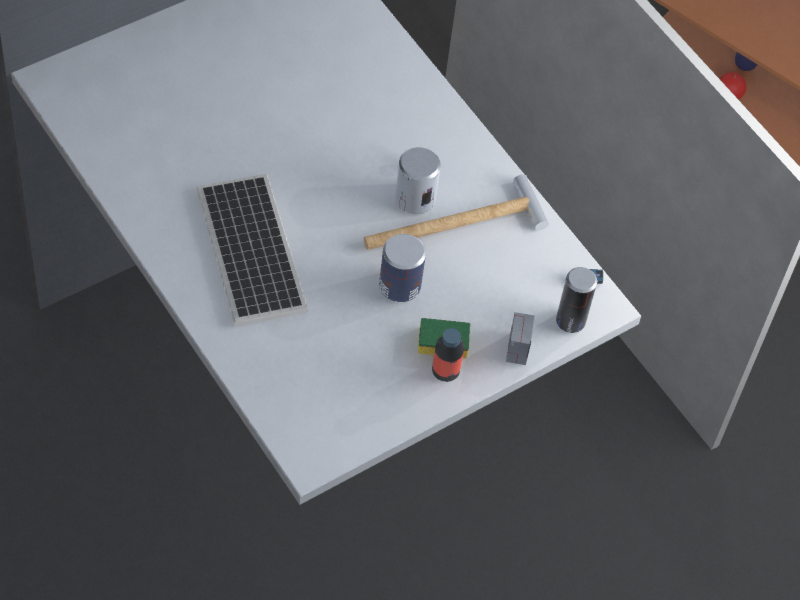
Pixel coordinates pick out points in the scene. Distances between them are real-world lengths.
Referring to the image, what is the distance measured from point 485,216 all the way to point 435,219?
9.2cm

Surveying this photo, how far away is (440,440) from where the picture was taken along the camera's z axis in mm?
4179

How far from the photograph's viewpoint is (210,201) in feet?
11.43

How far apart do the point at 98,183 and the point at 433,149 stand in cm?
61.5

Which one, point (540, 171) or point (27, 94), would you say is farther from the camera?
point (540, 171)

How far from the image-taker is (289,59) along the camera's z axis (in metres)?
3.70

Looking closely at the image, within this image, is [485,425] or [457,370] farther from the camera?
[485,425]

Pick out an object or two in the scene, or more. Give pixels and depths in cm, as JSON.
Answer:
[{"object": "hammer", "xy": [472, 216], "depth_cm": 349.9}, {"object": "can", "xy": [417, 180], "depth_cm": 343.2}]

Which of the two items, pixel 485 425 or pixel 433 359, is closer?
pixel 433 359

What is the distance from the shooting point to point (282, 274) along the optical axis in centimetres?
341.0

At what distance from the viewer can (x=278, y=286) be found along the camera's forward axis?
339.2 centimetres

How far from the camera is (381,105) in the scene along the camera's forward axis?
365.6 cm

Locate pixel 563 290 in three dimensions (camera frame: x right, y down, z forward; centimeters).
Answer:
(27.9, -1.6, 333.5)

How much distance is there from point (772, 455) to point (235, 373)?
1.43m

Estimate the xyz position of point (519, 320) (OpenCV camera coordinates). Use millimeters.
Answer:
(204, 35, 3329)

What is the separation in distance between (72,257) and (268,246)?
0.90m

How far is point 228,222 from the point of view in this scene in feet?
11.35

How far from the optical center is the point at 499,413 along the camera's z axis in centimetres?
422.7
